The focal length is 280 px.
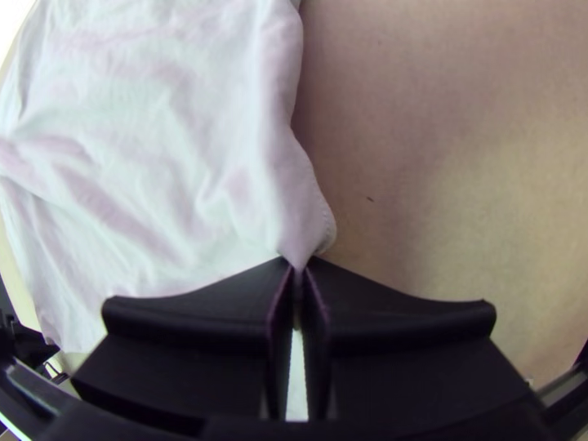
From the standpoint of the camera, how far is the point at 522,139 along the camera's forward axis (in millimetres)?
108

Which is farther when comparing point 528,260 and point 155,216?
point 155,216

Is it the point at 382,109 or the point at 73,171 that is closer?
the point at 382,109

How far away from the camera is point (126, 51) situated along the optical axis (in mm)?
154

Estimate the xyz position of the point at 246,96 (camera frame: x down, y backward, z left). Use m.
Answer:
(-0.066, -0.140, 0.026)

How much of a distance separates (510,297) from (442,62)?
0.143 m

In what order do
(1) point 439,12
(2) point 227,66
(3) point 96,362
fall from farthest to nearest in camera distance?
(2) point 227,66, (1) point 439,12, (3) point 96,362

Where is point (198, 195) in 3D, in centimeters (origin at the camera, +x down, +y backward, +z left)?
(-1.4, -16.3, 5.8)

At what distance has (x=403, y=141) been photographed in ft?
0.418

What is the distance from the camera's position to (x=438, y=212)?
0.131m

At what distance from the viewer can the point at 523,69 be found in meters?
0.096

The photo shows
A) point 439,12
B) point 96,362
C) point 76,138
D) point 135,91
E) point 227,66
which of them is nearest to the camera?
point 96,362

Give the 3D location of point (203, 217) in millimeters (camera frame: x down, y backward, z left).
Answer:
(-1, -165, 55)

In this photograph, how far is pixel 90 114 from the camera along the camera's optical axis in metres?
0.177

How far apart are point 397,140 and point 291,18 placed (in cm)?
8.3

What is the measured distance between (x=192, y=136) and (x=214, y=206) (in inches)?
1.74

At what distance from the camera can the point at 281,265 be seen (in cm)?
9.1

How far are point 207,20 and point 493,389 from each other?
0.201 m

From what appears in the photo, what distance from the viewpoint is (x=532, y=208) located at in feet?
0.376

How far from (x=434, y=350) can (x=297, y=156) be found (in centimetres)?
9.8

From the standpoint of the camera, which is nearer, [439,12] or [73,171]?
[439,12]

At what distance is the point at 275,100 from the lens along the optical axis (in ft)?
0.389

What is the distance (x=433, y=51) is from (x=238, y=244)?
0.496ft
